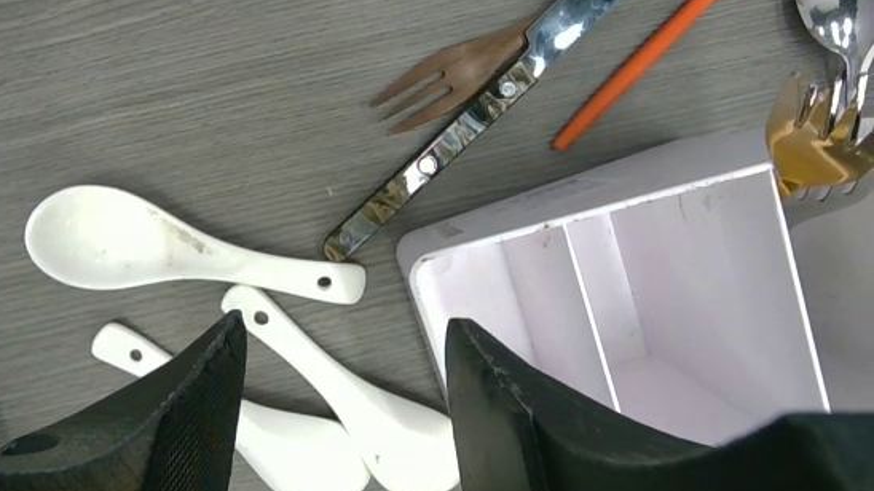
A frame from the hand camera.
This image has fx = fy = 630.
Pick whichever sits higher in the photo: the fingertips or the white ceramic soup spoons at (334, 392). the fingertips
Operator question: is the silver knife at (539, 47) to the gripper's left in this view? nope
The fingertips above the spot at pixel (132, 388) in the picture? yep
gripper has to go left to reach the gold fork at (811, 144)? nope
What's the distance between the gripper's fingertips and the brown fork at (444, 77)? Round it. roughly 6 inches
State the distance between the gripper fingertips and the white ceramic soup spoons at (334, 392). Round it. roughly 5 inches
